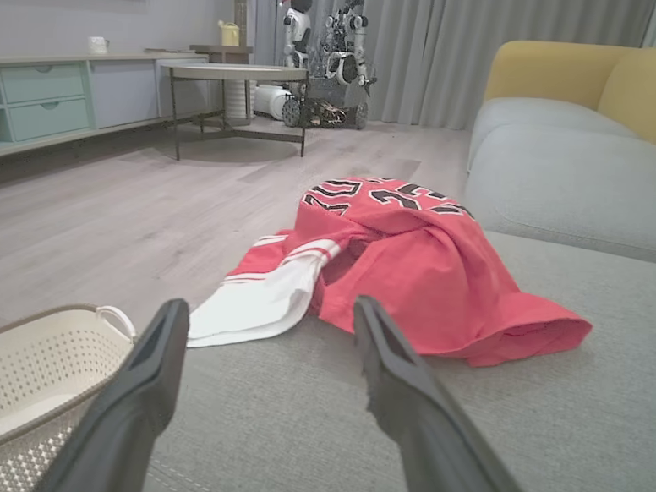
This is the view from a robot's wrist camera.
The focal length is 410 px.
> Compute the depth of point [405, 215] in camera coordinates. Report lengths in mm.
327 mm.
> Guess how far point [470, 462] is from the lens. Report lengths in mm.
62 mm.
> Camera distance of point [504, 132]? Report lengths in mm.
1485 mm.
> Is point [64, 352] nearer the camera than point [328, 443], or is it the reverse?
Point [328, 443].
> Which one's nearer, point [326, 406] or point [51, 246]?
Point [326, 406].
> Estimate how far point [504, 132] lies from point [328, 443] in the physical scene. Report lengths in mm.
1457 mm.
